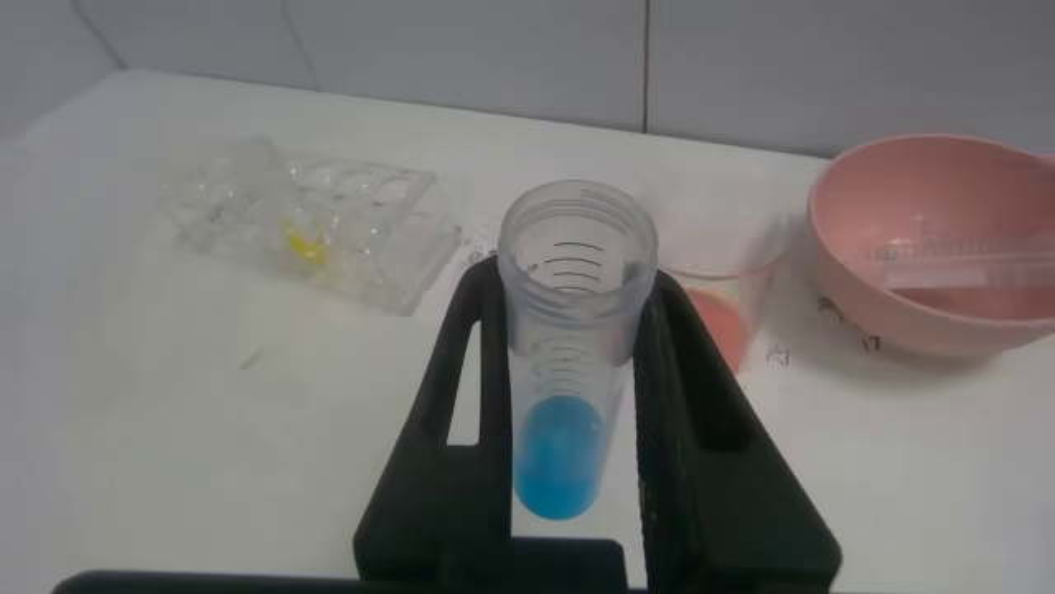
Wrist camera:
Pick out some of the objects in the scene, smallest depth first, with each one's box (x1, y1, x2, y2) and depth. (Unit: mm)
- pink bowl: [809, 135, 1055, 356], 358 mm
- clear plastic cup: [653, 196, 793, 373], 396 mm
- clear plastic tray: [162, 139, 460, 315], 398 mm

